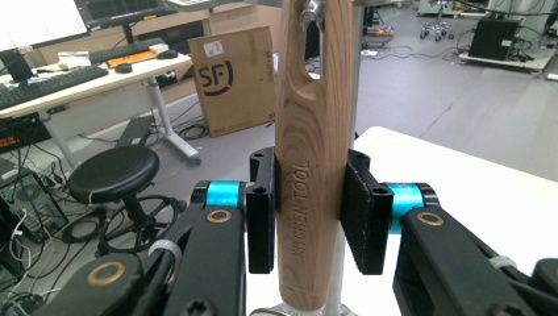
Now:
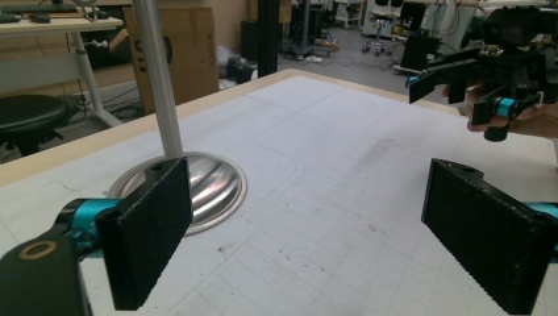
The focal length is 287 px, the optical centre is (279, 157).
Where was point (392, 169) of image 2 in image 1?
out of view
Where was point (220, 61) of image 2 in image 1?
[275, 71]
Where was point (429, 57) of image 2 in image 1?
[505, 43]
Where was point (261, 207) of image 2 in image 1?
out of view
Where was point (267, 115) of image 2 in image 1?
hidden
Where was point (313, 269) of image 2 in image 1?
out of view
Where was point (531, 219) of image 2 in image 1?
on the gripper
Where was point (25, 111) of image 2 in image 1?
[125, 167]
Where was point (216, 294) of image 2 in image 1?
out of view
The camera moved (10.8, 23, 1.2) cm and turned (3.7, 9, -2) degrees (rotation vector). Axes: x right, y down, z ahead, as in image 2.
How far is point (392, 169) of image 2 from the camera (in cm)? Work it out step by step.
Same point in image 1: out of view, so can't triangulate
Estimated depth: about 37.4 cm
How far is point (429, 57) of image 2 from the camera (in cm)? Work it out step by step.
Same point in image 1: (505, 43)
Lens distortion: small
With the camera's turn undone = (505, 43) rotated by (-3.7, -9, 2) degrees = (439, 80)
Disparity in y = 80 - 57 = 23 px
Pixels from centre = 80 - 157 = -77 px
Depth = (focal length * move down - pixels from centre * move ahead) / disparity = (287 * 23 - (-77) * 1.2) / 23 = (6601 - (-92.4)) / 23 = 6693.4 / 23 = 291.0 cm
